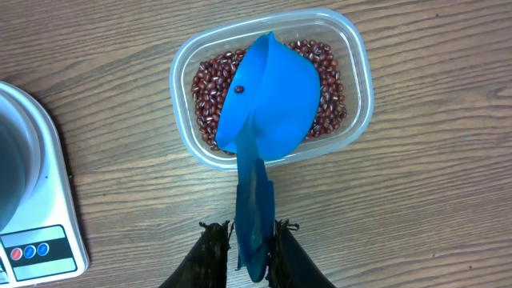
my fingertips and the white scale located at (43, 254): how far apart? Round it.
It measures 29 cm.
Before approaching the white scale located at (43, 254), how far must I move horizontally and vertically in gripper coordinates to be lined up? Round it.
Go 22 cm to the left and 15 cm down.
